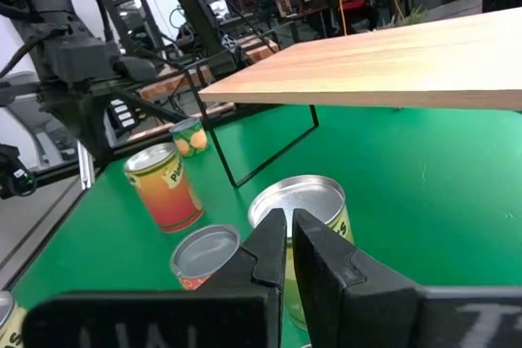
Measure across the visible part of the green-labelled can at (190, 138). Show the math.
Real span ≈ 7.1 cm
Edge pixels: (183, 120), (196, 153)
Apparent span = √((196 − 183)² + (153 − 120)²) = 35 px
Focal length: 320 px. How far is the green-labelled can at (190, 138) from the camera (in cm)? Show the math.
Depth = focal length × real span / apparent span = 320 × 7.1 / 35 = 64.9 cm
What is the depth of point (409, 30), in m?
0.321
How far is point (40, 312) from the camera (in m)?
0.035
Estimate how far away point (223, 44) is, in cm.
64.3
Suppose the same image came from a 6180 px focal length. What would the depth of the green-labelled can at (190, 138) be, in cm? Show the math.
Depth = focal length × real span / apparent span = 6180 × 7.1 / 35 = 1253.7 cm
